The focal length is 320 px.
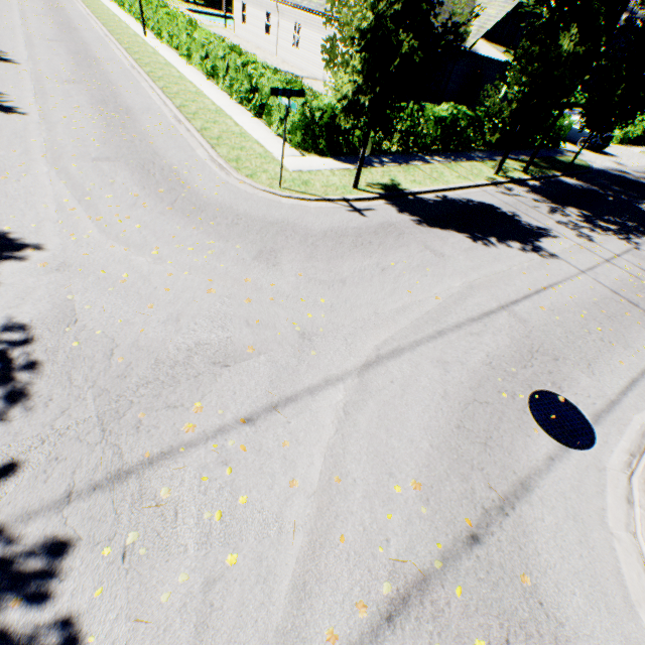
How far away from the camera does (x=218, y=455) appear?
13.7 feet

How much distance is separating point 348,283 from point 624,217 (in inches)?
575

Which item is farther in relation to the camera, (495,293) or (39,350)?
(495,293)

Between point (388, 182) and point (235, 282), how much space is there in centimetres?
774

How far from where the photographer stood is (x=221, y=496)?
12.6ft

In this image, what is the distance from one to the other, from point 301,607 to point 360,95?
33.0 ft

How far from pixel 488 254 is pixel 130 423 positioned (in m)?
9.51

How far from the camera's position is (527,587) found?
3.76m

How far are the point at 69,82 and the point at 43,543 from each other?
1749 centimetres

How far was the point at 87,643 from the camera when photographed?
2.87 m

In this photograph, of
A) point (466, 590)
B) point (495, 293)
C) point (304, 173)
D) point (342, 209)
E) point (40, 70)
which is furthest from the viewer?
point (40, 70)

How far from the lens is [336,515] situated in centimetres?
392

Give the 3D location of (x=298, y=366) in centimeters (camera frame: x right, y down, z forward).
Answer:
(-39, 73, 537)

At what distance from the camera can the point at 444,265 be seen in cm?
848

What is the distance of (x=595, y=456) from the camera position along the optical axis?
517 centimetres

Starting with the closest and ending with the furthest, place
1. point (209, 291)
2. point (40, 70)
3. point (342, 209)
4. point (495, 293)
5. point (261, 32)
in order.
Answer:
point (209, 291) < point (495, 293) < point (342, 209) < point (40, 70) < point (261, 32)

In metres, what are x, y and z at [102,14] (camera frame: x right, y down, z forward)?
(-17.55, -24.54, 25.70)

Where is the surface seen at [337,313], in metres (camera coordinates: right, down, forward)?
(0.29, -0.17, 6.42)

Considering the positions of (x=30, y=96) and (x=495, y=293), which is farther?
(x=30, y=96)

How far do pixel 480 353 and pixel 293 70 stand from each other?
27.1 metres

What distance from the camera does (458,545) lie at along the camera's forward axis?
12.9 ft

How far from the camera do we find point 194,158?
10.3 meters

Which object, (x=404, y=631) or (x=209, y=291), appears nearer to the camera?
(x=404, y=631)
